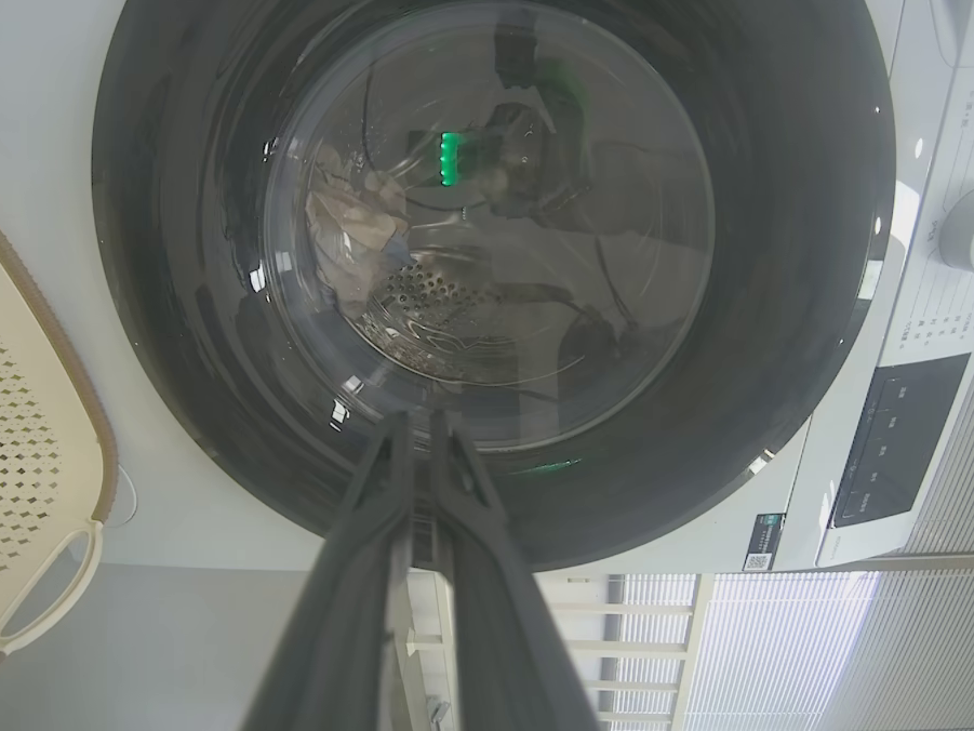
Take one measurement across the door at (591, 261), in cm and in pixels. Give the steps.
True size ≈ 48.7 cm
Endpoints: (102, 261), (866, 261)
Size in the image = 866 - 102 = 764 px
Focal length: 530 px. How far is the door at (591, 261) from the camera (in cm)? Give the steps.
Distance = focal length · true size / size in the image = 530 · 48.7 / 764 = 33.8 cm
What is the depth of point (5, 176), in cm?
37.4
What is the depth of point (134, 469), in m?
0.47
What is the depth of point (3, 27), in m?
0.34
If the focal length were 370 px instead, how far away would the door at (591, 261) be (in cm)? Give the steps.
Distance = focal length · true size / size in the image = 370 · 48.7 / 764 = 23.6 cm
